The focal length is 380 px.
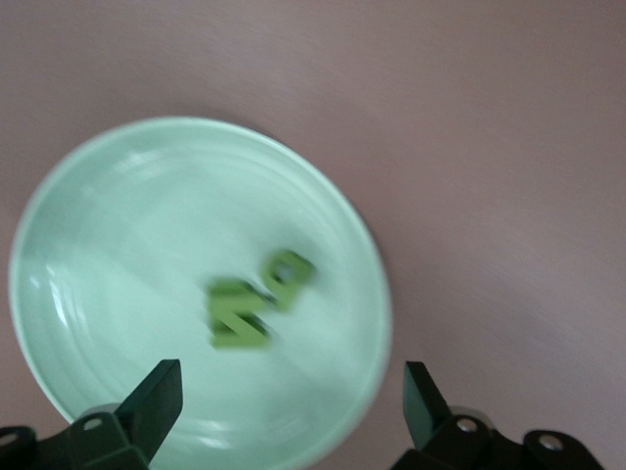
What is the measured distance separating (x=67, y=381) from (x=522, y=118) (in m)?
0.29

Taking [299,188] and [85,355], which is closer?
[299,188]

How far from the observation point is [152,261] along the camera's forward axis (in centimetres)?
21.5

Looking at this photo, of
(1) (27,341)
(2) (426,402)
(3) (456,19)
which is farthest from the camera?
(1) (27,341)

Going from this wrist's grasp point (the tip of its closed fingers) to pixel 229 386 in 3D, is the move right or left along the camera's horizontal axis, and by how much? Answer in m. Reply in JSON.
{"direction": "left", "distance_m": 0.042}

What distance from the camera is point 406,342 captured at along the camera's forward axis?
0.718ft

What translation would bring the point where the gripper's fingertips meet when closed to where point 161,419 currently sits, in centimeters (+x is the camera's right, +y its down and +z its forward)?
(-4.4, 0.1, -3.2)

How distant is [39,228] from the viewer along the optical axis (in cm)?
19.6

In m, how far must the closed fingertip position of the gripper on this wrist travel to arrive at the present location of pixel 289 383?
0.06

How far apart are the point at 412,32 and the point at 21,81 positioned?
8.25 inches

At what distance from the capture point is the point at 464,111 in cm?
19.3

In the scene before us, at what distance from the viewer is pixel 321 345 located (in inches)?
8.57

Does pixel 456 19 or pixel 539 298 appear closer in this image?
pixel 456 19

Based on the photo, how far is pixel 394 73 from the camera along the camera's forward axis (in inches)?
7.54

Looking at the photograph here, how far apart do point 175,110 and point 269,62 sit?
0.185 feet

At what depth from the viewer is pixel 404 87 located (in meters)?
0.19

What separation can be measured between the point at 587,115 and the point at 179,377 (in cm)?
22.8

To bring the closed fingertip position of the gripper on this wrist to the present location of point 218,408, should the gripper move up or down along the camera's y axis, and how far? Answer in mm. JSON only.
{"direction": "down", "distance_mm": 41}

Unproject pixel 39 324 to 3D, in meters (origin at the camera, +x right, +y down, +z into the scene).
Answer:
(-0.154, 0.047, 0.209)

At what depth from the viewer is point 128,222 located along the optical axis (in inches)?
8.29

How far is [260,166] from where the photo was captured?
0.639 ft

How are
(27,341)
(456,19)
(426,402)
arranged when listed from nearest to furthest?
(426,402), (456,19), (27,341)

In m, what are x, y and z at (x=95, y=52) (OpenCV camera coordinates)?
(-0.117, -0.099, 0.199)

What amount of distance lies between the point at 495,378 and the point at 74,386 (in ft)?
0.80

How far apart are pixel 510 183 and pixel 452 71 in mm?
65

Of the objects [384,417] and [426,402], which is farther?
[384,417]

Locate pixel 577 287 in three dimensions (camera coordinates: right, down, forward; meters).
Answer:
(0.144, 0.026, 0.206)
